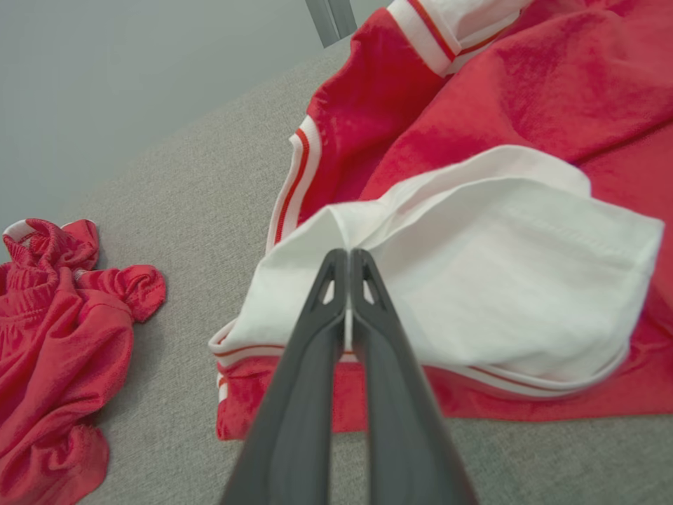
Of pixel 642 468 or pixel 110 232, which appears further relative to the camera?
pixel 110 232

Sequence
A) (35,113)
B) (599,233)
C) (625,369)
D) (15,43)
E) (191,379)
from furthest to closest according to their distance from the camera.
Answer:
(35,113), (15,43), (191,379), (625,369), (599,233)

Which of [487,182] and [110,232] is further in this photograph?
[110,232]

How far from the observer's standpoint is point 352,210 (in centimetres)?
11.6

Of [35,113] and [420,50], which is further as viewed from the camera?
[35,113]

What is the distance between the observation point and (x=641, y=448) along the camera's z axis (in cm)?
12.2

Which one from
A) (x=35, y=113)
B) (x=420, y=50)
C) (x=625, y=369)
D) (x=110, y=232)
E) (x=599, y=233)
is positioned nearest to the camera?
(x=599, y=233)

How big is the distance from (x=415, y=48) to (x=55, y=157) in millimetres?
738

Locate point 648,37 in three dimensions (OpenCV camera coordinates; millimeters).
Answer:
(179, -123, 181)

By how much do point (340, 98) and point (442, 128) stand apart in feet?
0.170

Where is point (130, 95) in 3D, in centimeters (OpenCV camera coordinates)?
(-37.1, -28.4, 59.9)

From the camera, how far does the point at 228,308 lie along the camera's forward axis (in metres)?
0.205

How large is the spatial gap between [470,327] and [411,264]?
28 millimetres

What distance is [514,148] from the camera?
4.44 inches

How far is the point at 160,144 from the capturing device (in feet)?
1.261

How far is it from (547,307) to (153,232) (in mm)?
274

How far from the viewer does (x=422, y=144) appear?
16.4 cm

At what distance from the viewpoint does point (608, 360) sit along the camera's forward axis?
0.348 ft

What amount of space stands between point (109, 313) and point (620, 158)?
276 mm

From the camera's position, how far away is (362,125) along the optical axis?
0.180m

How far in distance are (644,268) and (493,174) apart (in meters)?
0.054

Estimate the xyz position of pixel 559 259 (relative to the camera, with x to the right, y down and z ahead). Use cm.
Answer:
(7.0, 0.2, 10.7)

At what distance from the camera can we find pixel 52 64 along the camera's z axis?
52.8 cm
